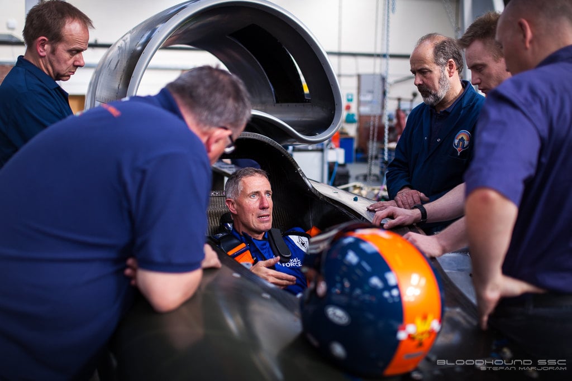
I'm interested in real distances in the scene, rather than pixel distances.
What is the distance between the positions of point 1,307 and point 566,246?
157 centimetres

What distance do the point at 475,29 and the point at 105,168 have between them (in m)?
2.10

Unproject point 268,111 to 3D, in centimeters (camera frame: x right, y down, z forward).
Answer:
(-14, -63, 350)

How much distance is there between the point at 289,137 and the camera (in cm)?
306

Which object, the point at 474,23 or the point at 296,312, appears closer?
the point at 296,312

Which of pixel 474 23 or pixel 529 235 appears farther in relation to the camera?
pixel 474 23

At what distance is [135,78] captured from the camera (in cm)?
225

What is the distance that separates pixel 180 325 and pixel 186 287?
0.11 metres

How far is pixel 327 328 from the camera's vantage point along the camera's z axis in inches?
43.6

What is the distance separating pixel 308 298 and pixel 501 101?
725 millimetres

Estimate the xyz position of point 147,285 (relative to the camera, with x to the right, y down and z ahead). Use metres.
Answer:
(-0.38, 0.26, 1.19)

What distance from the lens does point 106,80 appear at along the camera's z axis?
245 centimetres

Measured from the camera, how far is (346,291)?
108cm

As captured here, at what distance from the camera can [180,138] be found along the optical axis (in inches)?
46.0

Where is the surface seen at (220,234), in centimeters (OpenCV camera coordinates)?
(-39, 26, 265)

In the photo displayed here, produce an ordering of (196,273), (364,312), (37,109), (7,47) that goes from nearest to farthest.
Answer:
(364,312), (196,273), (37,109), (7,47)

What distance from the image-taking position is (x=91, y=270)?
1.22 meters

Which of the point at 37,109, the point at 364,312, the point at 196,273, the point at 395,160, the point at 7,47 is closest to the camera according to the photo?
the point at 364,312

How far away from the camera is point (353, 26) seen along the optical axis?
14031 mm

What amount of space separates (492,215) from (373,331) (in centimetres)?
40

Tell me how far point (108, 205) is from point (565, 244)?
1242 mm

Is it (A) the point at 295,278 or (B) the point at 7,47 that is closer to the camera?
(A) the point at 295,278

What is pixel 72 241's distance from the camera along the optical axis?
1.18 m
